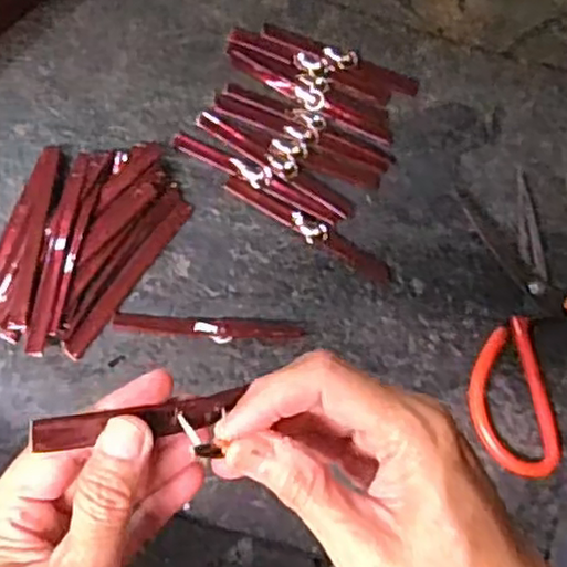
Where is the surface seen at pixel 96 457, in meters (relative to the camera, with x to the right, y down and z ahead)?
(-0.071, 0.065, 0.288)

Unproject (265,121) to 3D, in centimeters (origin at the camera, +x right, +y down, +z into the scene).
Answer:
(-1.4, -13.1, 61.1)

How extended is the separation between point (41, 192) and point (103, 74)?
0.121 m

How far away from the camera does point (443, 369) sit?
583 mm

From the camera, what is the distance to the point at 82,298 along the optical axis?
0.549 m

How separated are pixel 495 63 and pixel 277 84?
18.8 cm

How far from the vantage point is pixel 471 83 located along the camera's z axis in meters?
0.647

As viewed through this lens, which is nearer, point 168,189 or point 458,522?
point 458,522

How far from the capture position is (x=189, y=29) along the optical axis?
0.633 meters

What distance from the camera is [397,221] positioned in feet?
2.012

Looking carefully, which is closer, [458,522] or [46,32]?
[458,522]

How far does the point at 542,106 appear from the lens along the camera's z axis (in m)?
0.645

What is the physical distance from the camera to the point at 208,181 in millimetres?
593

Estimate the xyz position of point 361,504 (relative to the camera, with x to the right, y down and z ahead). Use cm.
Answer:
(2.8, 8.2, 29.8)

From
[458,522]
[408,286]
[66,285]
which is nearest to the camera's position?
[458,522]

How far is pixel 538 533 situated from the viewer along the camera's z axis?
0.575 meters

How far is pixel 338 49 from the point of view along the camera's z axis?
0.632 metres

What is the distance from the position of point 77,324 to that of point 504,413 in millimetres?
314

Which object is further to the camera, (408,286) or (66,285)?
(408,286)

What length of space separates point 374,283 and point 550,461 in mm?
172

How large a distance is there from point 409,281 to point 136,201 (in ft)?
0.713

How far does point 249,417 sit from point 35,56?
44.2 cm

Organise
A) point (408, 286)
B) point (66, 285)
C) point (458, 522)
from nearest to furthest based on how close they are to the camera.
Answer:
point (458, 522)
point (66, 285)
point (408, 286)
